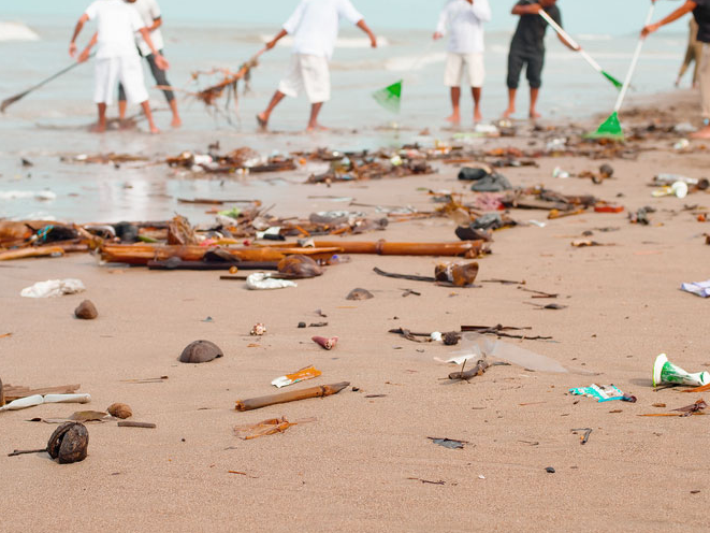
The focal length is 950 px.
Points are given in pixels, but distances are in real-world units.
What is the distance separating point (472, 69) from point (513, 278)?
9498mm

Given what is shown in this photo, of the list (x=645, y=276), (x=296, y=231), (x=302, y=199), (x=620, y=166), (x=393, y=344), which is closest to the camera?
(x=393, y=344)

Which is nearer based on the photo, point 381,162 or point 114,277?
point 114,277

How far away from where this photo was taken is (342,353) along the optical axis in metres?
3.34

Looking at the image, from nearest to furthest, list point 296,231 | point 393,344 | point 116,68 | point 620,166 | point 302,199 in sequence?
1. point 393,344
2. point 296,231
3. point 302,199
4. point 620,166
5. point 116,68

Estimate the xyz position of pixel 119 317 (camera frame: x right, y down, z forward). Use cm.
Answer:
(-98, 21, 394)

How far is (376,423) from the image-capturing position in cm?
259

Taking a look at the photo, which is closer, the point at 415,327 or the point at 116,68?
the point at 415,327

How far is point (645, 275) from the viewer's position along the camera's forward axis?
4.44 metres

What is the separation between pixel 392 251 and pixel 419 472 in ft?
9.29

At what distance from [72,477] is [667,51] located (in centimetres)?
4900

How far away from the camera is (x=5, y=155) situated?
1016cm

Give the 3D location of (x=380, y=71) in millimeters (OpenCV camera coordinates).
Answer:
(748, -5667, 27541)

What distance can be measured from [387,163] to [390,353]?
227 inches

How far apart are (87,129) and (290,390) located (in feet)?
34.7

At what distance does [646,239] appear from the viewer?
17.7ft

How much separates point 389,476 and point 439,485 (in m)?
0.12

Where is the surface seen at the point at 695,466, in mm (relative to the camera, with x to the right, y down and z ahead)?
(777, 457, 2224)

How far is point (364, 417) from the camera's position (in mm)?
2644

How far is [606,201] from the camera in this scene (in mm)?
6826

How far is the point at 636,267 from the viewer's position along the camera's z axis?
463 cm

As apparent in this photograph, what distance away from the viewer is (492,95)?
19699 millimetres

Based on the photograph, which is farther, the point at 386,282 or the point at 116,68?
the point at 116,68
